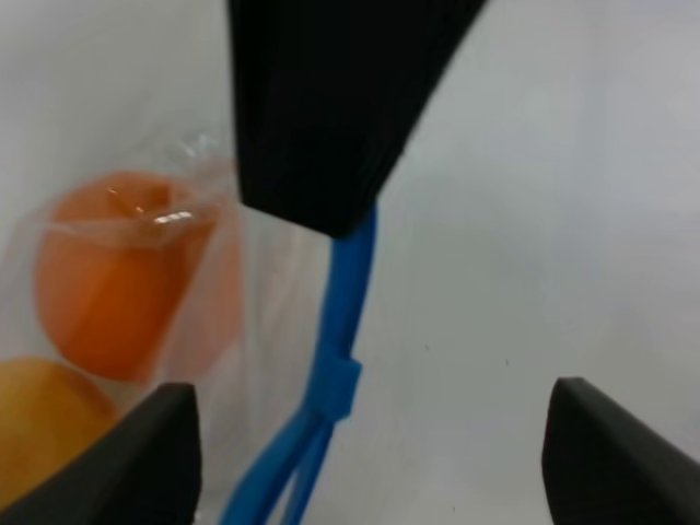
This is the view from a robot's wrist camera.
The picture puts the spot at pixel (x=469, y=400) at a depth of 22.1 centimetres.
Depth-wise, of the spot at pixel (x=78, y=67) and the spot at pixel (x=642, y=261), the nearer is the spot at pixel (x=642, y=261).
The camera depth at the spot at pixel (x=603, y=173) is 23.3 centimetres.
